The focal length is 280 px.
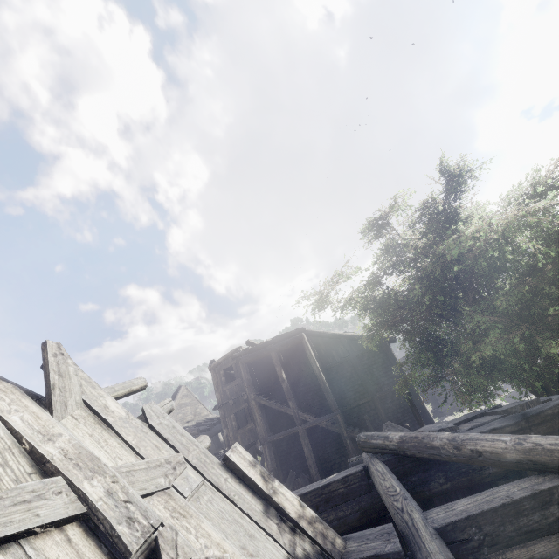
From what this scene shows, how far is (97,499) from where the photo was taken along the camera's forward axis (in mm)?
2420

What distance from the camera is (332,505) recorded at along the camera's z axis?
5578 millimetres

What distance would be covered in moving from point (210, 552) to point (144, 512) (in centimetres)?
73

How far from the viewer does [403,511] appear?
380cm

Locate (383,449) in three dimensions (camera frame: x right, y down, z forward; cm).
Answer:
(221, 363, 596)

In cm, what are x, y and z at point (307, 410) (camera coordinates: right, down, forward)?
(187, 888, 1902)

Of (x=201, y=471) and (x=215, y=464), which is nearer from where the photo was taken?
(x=201, y=471)

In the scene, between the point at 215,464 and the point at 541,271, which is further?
the point at 541,271

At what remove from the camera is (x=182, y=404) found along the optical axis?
75.7 feet

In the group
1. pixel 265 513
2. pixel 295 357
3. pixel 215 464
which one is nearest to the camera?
pixel 265 513

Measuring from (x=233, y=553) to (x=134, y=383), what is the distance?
266 centimetres

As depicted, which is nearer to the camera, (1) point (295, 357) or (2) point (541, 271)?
(2) point (541, 271)

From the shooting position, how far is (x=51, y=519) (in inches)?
85.0

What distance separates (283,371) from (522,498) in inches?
612

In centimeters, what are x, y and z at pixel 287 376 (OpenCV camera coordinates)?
(59, 696, 1998)

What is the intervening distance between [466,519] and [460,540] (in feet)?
0.83

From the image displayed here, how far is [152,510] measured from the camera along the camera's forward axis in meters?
2.59

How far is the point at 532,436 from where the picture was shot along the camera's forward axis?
390 cm

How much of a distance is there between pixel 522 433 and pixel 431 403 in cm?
2523

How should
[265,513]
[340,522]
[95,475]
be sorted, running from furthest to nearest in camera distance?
[340,522]
[265,513]
[95,475]

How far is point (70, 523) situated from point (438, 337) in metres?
14.2

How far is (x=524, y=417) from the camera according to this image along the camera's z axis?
222 inches

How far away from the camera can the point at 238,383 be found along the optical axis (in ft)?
61.0
